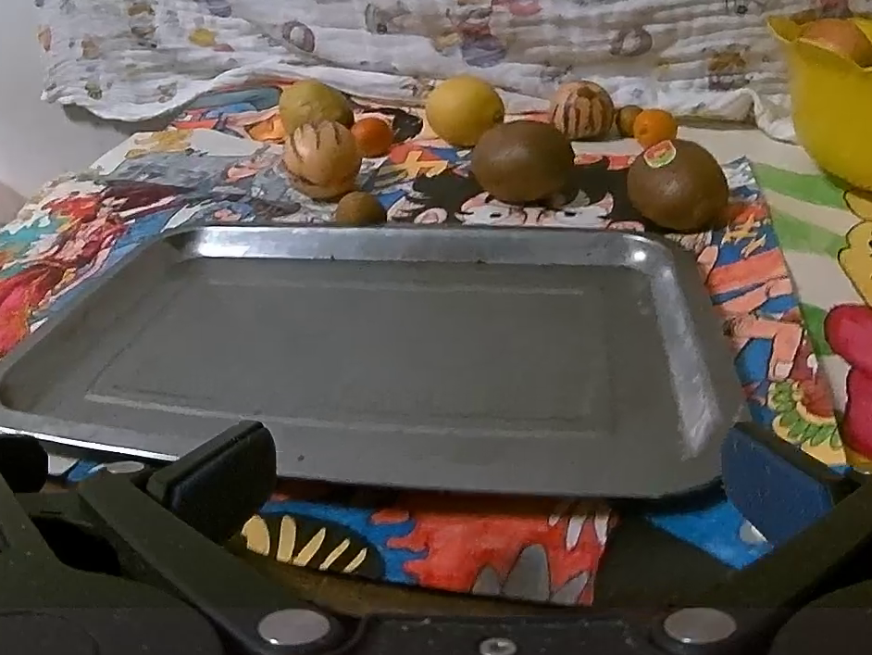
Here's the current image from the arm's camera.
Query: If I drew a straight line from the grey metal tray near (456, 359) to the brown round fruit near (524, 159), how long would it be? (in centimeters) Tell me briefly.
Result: My estimate is 16.8 cm.
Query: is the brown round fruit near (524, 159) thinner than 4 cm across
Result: no
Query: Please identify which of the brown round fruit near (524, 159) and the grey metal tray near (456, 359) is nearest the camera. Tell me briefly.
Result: The grey metal tray, it seems.
